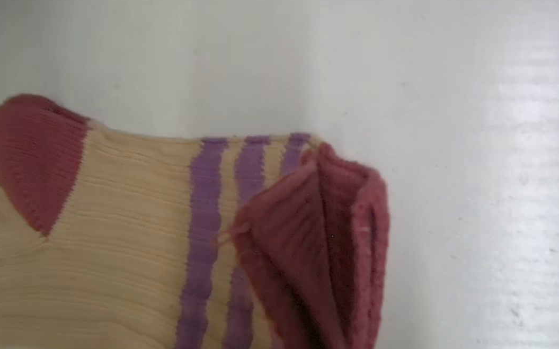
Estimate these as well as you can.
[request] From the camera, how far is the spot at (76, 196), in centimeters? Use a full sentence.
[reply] Seen from the camera, the spot at (76, 196) lies at a depth of 17.2 centimeters.
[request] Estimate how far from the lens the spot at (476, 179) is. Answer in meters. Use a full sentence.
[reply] The z-distance from the camera to the spot at (476, 179) is 0.117 meters.
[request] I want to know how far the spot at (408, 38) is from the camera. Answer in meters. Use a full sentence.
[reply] In camera coordinates, the spot at (408, 38) has a depth of 0.130 meters.
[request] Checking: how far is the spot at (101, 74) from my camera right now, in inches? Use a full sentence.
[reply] From the lens, the spot at (101, 74) is about 7.0 inches away.
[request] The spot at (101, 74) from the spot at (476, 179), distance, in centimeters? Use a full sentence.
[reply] The Euclidean distance from the spot at (101, 74) to the spot at (476, 179) measures 16.6 centimeters.
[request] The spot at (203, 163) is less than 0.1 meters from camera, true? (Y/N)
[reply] N
